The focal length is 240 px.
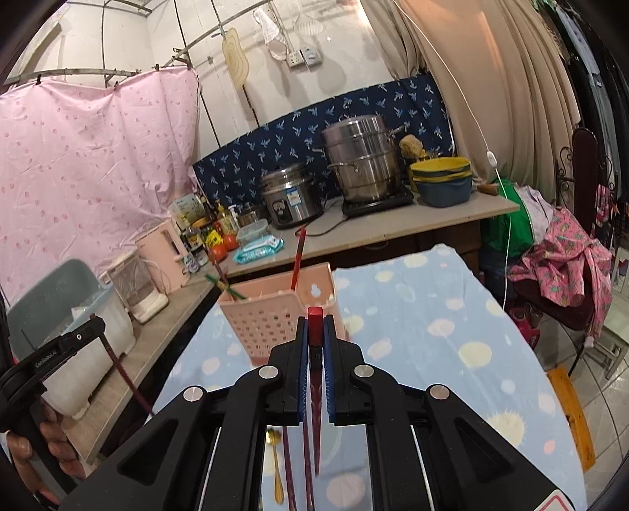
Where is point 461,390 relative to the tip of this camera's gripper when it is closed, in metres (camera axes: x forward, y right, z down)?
(0.120, 0.192, 0.131)

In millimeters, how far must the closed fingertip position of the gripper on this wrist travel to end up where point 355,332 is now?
318

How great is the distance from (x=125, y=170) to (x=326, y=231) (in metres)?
0.963

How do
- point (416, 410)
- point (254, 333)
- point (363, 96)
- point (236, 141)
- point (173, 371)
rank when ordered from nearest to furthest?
point (416, 410), point (254, 333), point (173, 371), point (363, 96), point (236, 141)

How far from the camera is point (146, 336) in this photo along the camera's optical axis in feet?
1.825

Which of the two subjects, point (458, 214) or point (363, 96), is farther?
point (363, 96)

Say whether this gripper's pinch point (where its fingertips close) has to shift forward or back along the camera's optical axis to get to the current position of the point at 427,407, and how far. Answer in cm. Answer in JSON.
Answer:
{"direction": "back", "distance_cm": 6.8}

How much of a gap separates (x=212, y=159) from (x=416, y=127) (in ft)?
3.677

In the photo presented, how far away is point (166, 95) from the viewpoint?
935mm

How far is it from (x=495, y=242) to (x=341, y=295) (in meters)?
0.702

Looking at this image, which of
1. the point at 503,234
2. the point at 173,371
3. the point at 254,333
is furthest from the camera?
the point at 503,234

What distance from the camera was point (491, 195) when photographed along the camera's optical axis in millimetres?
720

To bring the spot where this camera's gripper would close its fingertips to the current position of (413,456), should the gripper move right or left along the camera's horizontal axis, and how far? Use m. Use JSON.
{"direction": "right", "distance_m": 0.022}

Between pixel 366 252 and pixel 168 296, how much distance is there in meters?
0.732

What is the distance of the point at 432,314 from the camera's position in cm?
39.6

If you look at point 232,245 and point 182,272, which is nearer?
point 182,272

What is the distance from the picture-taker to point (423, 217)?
2.386 feet

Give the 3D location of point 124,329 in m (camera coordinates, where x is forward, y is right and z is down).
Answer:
(0.493, -0.523, 0.178)

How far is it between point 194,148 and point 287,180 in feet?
2.572

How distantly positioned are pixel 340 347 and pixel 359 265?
73.9 cm

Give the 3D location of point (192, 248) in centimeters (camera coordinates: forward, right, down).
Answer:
(106.8, -59.6, -7.5)

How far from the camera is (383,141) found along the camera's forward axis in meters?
0.792

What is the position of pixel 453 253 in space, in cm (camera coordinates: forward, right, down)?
(55.2, 35.1, -2.7)

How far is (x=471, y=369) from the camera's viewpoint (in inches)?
10.62

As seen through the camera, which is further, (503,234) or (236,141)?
(236,141)

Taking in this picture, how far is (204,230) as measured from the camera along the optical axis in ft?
3.780

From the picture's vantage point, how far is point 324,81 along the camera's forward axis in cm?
105.6
